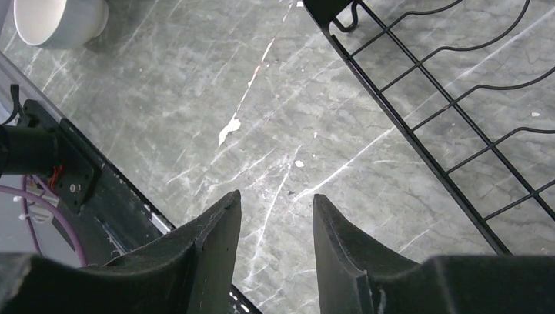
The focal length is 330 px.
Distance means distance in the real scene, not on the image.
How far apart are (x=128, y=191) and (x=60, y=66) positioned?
0.757 ft

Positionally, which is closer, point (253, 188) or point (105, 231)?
point (253, 188)

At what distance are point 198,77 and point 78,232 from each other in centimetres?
26.4

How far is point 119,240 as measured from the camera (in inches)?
15.61

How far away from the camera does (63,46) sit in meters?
0.40

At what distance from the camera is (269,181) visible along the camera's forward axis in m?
0.30

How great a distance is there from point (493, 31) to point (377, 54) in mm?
80

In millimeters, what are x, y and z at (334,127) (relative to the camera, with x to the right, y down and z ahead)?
(47, -24, 276)

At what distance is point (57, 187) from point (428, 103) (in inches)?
18.16

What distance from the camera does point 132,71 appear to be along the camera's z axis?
404 mm

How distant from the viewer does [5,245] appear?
0.53 metres

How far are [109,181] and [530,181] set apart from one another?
42.3cm

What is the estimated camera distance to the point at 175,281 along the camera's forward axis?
6.4cm

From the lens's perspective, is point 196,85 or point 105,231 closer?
point 196,85

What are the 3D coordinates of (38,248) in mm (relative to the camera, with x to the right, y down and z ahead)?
(-335, 128, 475)

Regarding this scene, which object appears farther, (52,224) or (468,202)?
(52,224)

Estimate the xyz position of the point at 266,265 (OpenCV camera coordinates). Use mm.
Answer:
(-10, 98, 302)

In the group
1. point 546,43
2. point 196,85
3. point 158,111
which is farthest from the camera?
point 158,111

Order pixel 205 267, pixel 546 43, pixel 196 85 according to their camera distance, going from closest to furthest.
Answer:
pixel 205 267
pixel 546 43
pixel 196 85

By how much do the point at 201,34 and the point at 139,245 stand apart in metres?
0.24

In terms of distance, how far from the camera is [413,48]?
0.814 ft

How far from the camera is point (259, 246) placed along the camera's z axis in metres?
0.31

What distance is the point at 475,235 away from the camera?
8.77 inches
